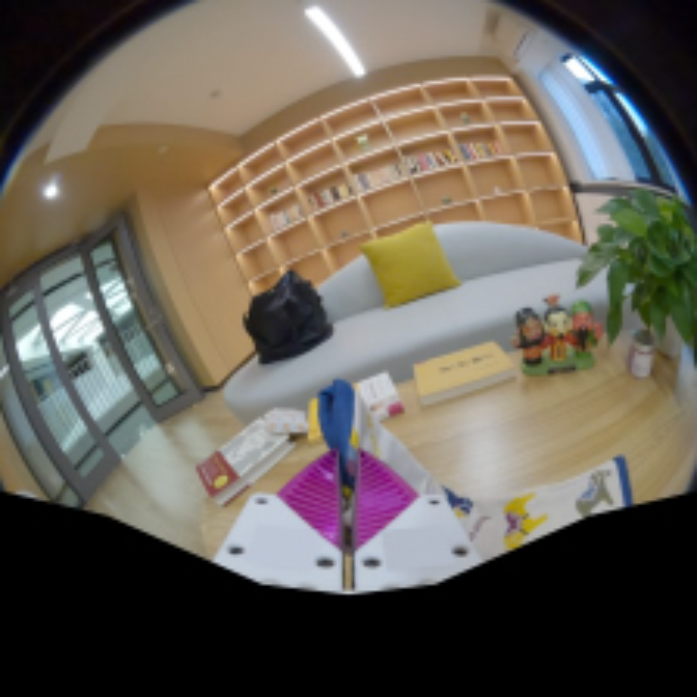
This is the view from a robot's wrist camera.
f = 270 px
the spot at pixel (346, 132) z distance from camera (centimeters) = 204.9
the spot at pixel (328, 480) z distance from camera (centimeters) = 10.7
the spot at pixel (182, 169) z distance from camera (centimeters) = 189.7
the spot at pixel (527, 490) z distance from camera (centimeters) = 25.2
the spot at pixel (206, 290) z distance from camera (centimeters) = 244.8
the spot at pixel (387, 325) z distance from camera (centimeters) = 114.1
